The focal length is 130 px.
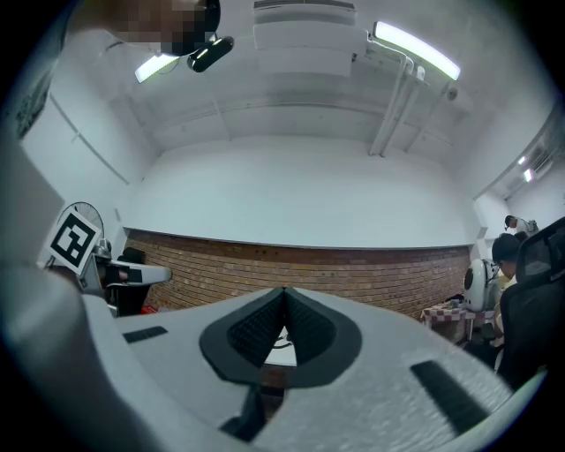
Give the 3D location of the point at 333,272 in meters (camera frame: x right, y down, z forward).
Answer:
(0.453, 0.450, 1.154)

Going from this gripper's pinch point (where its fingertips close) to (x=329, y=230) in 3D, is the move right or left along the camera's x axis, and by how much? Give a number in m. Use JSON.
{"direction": "right", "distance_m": 0.422}

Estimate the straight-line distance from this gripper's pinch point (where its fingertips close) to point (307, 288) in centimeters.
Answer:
114.9

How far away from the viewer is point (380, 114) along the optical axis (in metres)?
1.340

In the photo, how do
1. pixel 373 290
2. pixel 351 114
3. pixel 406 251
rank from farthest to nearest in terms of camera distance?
pixel 351 114 > pixel 406 251 > pixel 373 290

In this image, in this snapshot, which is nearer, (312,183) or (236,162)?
(312,183)

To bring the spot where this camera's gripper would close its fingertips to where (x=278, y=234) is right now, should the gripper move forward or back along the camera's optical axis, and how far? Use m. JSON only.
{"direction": "forward", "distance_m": 1.092}

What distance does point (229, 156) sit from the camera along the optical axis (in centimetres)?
174.5

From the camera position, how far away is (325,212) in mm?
1266

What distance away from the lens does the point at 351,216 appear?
4.038 ft

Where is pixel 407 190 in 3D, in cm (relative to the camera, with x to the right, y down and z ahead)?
(159.8, -43.5, 134.3)

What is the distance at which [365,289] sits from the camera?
105.8 centimetres

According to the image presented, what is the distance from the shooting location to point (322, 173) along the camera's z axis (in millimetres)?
1491

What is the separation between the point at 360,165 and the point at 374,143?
0.411 metres

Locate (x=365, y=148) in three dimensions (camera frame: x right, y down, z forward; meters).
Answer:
(1.229, -1.143, 1.697)

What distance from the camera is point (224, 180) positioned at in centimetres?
153.9

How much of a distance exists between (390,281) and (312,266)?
2.718ft

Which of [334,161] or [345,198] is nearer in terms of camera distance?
[345,198]

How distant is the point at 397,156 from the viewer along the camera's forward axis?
162.5 centimetres

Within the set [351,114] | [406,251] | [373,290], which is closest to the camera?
[373,290]

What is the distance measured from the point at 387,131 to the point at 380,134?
0.341 feet

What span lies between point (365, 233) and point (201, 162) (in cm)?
234.8

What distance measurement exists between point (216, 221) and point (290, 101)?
1802 mm

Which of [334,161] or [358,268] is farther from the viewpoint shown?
[334,161]

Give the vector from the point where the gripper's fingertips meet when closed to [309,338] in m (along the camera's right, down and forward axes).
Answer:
(0.024, 0.023, -0.035)

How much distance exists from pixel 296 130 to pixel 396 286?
7.868ft

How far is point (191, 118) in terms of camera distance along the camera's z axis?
1.587 meters
